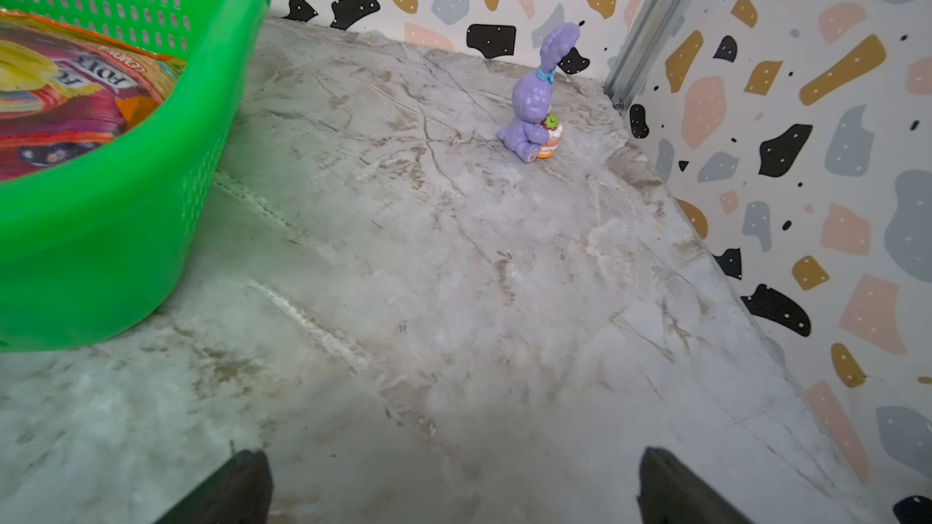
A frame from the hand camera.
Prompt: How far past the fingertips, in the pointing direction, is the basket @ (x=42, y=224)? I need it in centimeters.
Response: 1.0 centimeters.

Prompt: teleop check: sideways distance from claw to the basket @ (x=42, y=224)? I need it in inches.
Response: 3.4 inches to the left.

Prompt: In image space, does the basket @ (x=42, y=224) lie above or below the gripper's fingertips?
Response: Above.

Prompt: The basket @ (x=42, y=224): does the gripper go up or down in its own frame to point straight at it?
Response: Up.

